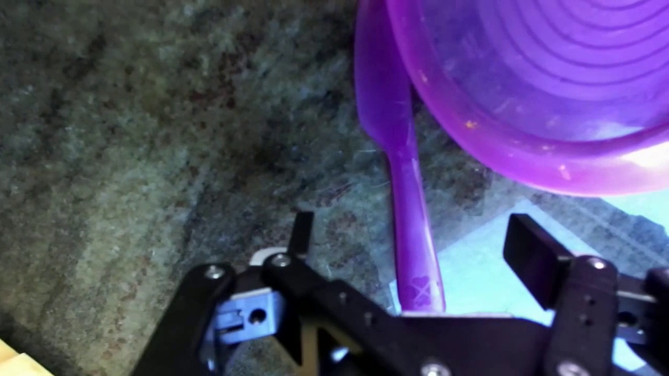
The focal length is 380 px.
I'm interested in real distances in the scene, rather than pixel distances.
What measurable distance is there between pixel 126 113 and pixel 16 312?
0.402 feet

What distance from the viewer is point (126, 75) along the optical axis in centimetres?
15.4

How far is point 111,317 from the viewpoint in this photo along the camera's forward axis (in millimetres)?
194

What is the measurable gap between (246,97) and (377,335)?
114 mm

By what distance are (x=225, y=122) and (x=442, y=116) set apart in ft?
0.290

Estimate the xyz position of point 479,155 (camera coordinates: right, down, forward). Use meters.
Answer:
(0.054, -0.013, 0.147)

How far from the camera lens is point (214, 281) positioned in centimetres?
10.4

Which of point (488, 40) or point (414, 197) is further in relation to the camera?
point (414, 197)

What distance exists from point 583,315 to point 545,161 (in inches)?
3.62

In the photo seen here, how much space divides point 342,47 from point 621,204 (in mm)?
149

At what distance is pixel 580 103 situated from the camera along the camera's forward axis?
0.160 meters

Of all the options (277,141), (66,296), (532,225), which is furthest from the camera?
(66,296)

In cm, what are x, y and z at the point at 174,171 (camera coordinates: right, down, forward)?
(-7.1, -0.8, 16.8)

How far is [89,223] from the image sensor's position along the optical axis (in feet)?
0.578

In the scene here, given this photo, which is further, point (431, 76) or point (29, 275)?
point (29, 275)

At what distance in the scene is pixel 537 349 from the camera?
8.4cm

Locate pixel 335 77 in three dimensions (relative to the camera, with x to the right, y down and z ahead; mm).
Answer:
(-1, -46, 156)

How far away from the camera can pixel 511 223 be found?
0.156 meters

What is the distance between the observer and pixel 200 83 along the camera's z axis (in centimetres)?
15.6

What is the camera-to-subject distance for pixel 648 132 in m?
0.164

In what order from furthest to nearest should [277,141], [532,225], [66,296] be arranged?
[66,296] > [277,141] > [532,225]

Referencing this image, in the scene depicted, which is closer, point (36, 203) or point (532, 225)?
point (532, 225)

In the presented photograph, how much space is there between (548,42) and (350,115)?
3.25 inches
